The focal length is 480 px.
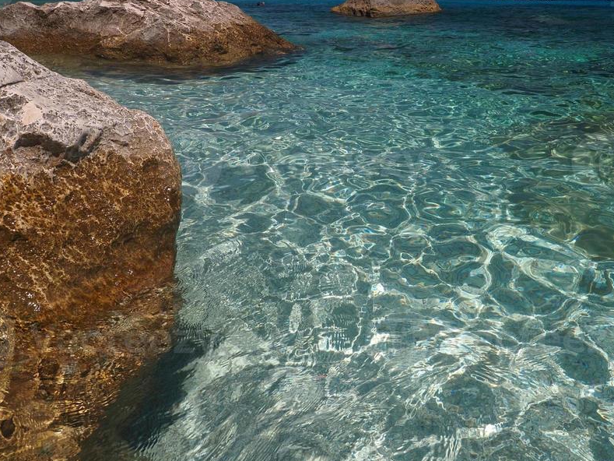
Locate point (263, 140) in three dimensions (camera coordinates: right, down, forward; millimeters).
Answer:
(-588, -1322, 6990)

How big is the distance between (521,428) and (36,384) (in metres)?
2.49

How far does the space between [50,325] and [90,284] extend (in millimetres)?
329

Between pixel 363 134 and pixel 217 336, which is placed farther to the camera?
pixel 363 134

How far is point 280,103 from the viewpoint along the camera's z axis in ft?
29.4

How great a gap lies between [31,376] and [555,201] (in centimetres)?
451

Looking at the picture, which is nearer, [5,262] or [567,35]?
[5,262]

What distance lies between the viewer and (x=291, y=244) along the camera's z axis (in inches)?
172

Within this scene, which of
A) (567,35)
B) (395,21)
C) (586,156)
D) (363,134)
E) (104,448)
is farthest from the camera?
(395,21)

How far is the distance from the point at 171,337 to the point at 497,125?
6104 millimetres

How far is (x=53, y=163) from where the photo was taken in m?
3.15

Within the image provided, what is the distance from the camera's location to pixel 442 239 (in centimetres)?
423

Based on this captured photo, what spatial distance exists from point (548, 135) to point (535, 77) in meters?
5.40

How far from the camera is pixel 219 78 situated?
36.5ft

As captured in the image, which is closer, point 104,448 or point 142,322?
point 104,448

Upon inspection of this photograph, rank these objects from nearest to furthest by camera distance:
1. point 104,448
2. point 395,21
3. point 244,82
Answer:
point 104,448 → point 244,82 → point 395,21

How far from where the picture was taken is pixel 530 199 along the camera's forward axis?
15.5 feet

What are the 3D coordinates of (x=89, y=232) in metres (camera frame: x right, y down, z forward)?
(-1.31, -0.01, 3.24)

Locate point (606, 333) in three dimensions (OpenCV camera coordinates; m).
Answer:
(2.02, 0.70, 2.99)

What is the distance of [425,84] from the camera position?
1041cm

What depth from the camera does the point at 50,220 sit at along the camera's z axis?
3078mm

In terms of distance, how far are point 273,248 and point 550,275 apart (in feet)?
7.70

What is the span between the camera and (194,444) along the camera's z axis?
8.73ft
